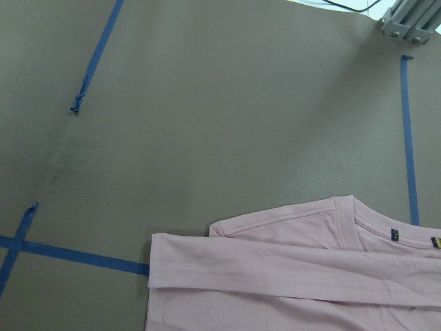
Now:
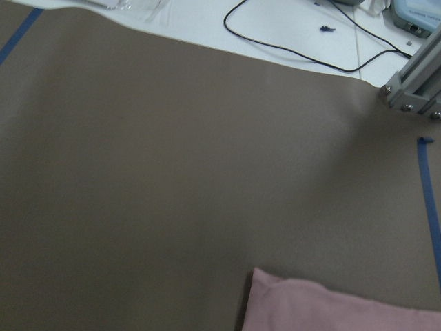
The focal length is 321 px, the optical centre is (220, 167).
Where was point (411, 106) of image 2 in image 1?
[398, 33]
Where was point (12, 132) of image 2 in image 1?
[137, 52]
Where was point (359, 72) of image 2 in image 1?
[367, 11]
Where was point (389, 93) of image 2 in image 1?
[383, 24]
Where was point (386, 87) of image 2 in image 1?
[381, 19]
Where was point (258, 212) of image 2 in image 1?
[292, 101]
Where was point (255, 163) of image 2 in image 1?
[289, 72]
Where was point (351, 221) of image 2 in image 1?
[350, 107]
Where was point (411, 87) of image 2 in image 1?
[397, 18]
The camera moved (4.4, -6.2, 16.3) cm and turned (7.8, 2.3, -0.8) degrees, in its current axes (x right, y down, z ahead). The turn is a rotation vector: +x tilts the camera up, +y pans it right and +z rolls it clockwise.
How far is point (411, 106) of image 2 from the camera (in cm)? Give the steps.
Match in image 1: (398, 33)
Lens distortion: small
Without the rotation = (398, 33) rotated by (-7.8, -2.3, 0.8) degrees = (376, 86)
Disparity in x = 376 − 411 = -35 px
Pixels from centre = 376 − 220 = 156 px
Depth = (focal length × move right − pixels from centre × move ahead) ÷ disparity = (321 × 4.4 − 156 × 16.3) ÷ (-35) = (1412.4 − 2542.8) ÷ (-35) = -1130.4 ÷ (-35) = 32.3 cm
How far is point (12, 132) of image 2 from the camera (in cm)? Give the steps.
Match in image 1: (137, 52)
Lens distortion: small
Without the rotation = (137, 52) rotated by (-7.8, -2.3, 0.8) degrees = (128, 97)
Disparity in x = 128 − 12 = 116 px
Pixels from centre = 128 − 220 = -92 px
Depth = (focal length × move right − pixels from centre × move ahead) ÷ disparity = (321 × 4.4 − (-92) × 16.3) ÷ 116 = (1412.4 − (-1499.6)) ÷ 116 = 2912 ÷ 116 = 25.1 cm
